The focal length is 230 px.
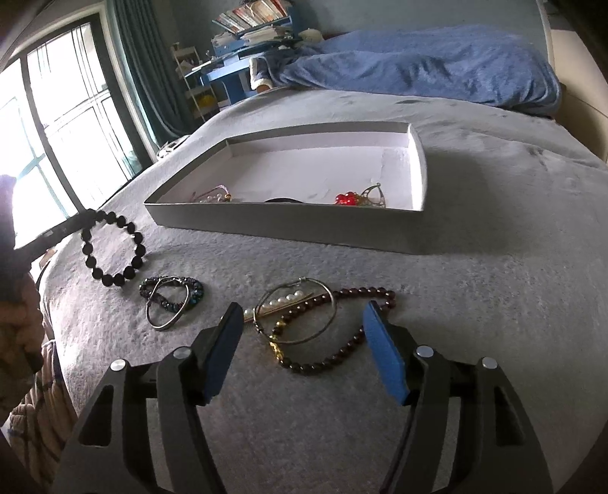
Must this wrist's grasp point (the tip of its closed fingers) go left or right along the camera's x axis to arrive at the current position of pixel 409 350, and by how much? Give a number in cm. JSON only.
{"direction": "right", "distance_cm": 3.9}

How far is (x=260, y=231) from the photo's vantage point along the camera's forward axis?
18.9 cm

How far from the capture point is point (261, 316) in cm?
14.0

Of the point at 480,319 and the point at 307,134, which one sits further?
the point at 307,134

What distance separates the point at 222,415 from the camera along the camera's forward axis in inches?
3.77

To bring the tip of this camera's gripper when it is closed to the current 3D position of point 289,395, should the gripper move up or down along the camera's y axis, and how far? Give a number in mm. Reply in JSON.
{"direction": "down", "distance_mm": 36}

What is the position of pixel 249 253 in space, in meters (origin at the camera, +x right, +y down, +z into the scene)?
(-0.041, 0.003, 0.185)

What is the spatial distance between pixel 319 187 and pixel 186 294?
0.528ft

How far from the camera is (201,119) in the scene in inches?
74.04

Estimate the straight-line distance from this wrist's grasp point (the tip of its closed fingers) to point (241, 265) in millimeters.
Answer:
71

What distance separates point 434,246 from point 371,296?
6.3cm

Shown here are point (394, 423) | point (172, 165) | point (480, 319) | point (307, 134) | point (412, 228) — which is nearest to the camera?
point (394, 423)

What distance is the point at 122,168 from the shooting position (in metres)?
1.593

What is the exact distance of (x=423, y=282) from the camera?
0.131 metres

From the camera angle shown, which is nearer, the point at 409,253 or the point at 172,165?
the point at 409,253

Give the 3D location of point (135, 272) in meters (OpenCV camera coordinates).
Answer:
(-0.178, 0.025, 0.205)

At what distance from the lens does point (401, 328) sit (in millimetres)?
88

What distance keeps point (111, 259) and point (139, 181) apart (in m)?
0.273

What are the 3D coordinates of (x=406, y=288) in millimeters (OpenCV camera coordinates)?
(64, 24, 132)

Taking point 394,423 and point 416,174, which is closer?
point 394,423

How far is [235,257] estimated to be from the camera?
0.607ft

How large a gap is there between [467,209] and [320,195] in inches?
5.51

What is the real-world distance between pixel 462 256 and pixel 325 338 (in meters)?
0.109

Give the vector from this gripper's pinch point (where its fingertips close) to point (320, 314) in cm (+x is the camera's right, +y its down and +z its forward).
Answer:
(1.0, 0.2, 0.4)

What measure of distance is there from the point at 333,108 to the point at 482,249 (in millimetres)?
514

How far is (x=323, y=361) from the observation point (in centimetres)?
11.1

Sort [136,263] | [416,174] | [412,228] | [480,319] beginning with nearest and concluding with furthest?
1. [480,319]
2. [412,228]
3. [416,174]
4. [136,263]
